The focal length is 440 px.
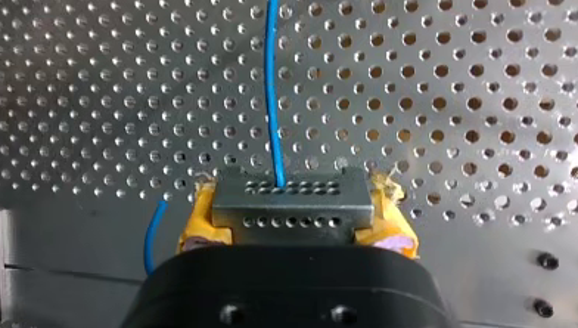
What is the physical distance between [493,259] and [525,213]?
35 mm

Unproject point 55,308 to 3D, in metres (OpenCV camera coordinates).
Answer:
(-0.195, 0.120, 0.368)

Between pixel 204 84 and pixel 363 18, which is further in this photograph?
pixel 204 84

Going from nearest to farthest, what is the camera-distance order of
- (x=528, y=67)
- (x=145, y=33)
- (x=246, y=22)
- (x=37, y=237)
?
(x=528, y=67)
(x=246, y=22)
(x=145, y=33)
(x=37, y=237)

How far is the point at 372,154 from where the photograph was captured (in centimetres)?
29.0

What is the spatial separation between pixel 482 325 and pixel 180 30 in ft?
0.936

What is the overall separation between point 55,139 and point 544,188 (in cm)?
35.4

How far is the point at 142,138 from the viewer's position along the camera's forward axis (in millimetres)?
333

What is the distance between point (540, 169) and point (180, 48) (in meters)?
0.252

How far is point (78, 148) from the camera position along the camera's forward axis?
0.348 m

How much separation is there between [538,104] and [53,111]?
13.58 inches

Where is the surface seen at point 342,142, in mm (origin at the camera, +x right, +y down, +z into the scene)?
(36, -14, 295)

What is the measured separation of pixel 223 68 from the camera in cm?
31.2

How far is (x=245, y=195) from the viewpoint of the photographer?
0.402 ft

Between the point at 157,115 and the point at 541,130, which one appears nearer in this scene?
the point at 541,130

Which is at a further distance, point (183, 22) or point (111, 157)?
point (111, 157)

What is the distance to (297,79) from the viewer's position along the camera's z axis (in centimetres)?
29.9

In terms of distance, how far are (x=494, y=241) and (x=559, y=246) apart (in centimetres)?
3.6

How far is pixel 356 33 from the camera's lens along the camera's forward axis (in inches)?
11.28

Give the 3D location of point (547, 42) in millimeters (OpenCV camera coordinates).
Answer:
(151, -71, 260)

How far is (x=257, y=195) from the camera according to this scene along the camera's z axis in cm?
12.2

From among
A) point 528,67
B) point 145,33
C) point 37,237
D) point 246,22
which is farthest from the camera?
point 37,237

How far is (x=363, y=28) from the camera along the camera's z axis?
28.5cm
